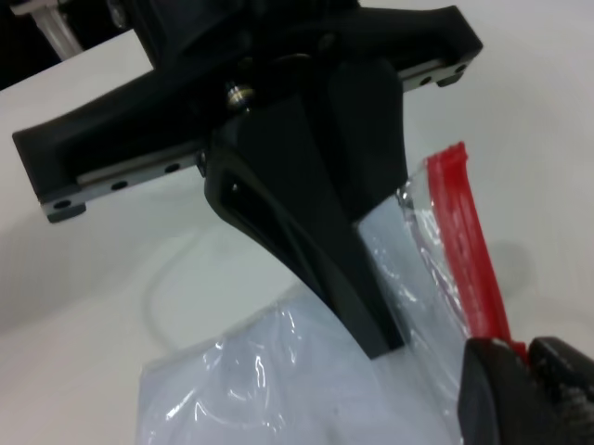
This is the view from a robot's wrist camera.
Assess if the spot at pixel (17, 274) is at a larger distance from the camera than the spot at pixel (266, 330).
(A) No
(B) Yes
B
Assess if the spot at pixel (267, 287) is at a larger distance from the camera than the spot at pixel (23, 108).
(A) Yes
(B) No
B
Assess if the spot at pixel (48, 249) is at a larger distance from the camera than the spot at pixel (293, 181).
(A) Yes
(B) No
A
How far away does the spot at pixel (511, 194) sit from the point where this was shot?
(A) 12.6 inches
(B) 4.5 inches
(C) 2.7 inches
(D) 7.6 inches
A
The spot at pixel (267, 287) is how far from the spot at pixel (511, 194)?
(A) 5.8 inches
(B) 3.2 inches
A
